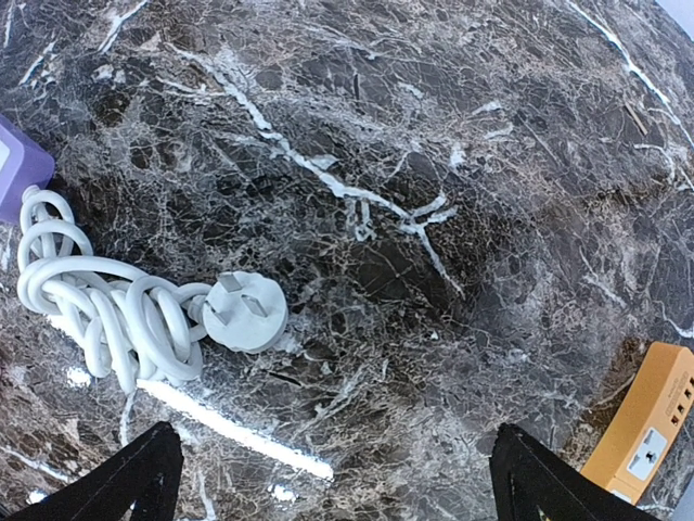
Question: Left or right of the gripper: the white plug at pixel 244,312?
Answer: Left

Question: In the gripper's own frame, what's the up/down move from the current aim to the orange power strip at pixel 640,429, in mm? A rough figure will do.
Answer: 89 mm down

Question: Give the horizontal offset in the image from the fingertips to the orange power strip at pixel 640,429. Measure in mm. A rough figure will do.
Answer: 202 mm right

Question: Ignoring left-right and up-down, how far ahead of the fingers along the gripper's axis is the orange power strip at pixel 640,429, in mm? A rough figure will do.
Answer: Roughly 47 mm

Question: Give the along-axis distance from the fingertip plane to the white plug at pixel 244,312. Measure in mm. A rough figure will do.
Answer: Roughly 56 mm

